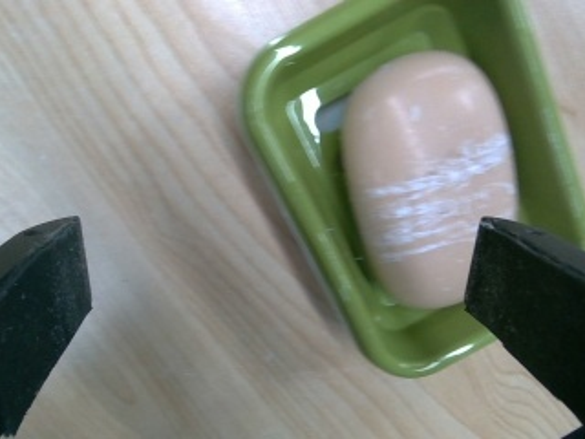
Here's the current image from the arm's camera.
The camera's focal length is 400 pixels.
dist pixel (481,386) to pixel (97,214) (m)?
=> about 0.194 metres
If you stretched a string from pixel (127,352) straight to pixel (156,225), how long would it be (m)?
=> about 0.058 metres
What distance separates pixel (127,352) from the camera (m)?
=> about 0.166 metres
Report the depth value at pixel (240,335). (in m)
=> about 0.174 metres
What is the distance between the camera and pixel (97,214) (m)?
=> about 0.152 metres
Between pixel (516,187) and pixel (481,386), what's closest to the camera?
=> pixel (516,187)
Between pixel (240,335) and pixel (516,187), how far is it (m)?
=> about 0.128 metres
